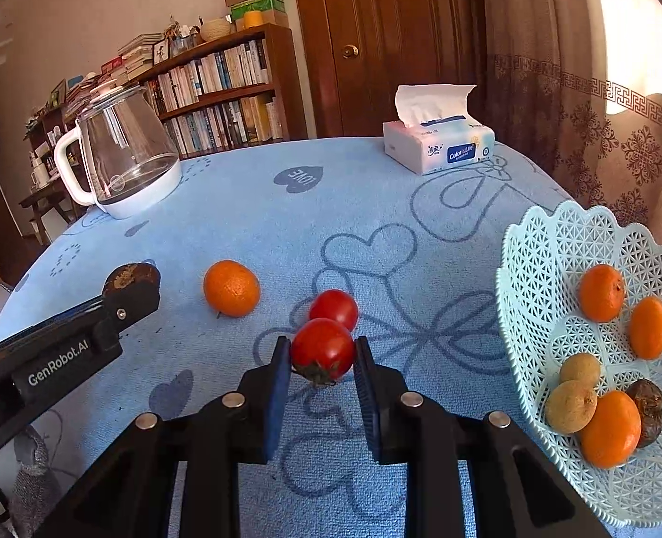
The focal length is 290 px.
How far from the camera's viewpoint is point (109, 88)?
265 mm

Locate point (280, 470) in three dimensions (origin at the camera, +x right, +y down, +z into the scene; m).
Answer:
(-0.023, 0.097, 0.113)

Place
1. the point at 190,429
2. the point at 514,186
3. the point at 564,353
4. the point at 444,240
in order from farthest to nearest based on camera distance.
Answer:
the point at 514,186, the point at 444,240, the point at 564,353, the point at 190,429

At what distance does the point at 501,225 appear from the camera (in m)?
0.23

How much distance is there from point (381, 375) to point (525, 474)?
0.186ft

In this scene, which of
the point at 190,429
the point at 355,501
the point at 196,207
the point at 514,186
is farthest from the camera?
the point at 196,207

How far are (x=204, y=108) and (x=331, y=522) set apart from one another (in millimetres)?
1472

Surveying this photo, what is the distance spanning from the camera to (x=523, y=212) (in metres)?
0.24

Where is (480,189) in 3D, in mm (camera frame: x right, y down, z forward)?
(161, -85, 276)

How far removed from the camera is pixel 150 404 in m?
0.14

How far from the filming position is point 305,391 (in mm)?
146

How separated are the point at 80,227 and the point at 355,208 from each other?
439 mm

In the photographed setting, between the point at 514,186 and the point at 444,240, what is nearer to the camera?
the point at 444,240

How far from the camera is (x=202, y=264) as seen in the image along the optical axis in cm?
23.7

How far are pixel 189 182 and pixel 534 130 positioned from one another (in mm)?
972

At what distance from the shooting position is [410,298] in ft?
0.61

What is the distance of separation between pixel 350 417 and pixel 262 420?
7.6 centimetres

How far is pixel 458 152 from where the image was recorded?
312mm

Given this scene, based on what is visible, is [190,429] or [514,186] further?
[514,186]

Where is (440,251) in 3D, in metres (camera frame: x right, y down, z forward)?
(0.086, -0.014, 0.215)

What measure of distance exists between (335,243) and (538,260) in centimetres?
15.6

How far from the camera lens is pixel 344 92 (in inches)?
44.75

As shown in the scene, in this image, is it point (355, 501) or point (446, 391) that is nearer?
point (355, 501)
